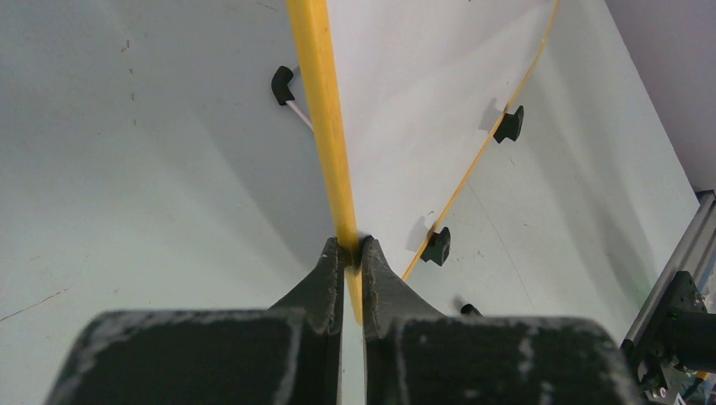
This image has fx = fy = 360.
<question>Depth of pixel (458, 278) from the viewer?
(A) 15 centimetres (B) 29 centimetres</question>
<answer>B</answer>
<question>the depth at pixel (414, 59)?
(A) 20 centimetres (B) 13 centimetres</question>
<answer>B</answer>
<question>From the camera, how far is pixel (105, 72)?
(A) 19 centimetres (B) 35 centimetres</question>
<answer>A</answer>
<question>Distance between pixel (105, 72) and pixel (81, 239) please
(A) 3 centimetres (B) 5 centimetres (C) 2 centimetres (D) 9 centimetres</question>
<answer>D</answer>
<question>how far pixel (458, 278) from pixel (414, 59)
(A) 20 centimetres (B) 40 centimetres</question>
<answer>A</answer>
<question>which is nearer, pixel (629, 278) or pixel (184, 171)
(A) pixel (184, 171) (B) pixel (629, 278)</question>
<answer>A</answer>
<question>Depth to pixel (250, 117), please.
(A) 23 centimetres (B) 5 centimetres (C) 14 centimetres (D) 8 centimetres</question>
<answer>A</answer>
